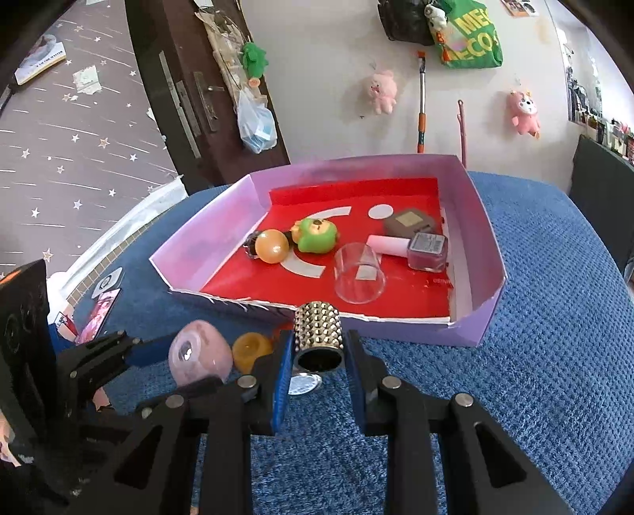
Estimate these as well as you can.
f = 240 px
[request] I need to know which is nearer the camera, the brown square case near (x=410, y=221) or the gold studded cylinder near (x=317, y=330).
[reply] The gold studded cylinder
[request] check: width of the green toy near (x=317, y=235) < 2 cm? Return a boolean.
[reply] False
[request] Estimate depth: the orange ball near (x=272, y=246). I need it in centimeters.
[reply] 26.1 cm
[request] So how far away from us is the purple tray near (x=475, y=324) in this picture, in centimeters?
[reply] 12.3 cm
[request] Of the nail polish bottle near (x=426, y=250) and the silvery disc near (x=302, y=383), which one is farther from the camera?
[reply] The nail polish bottle
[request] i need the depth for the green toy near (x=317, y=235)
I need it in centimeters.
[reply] 24.6 cm
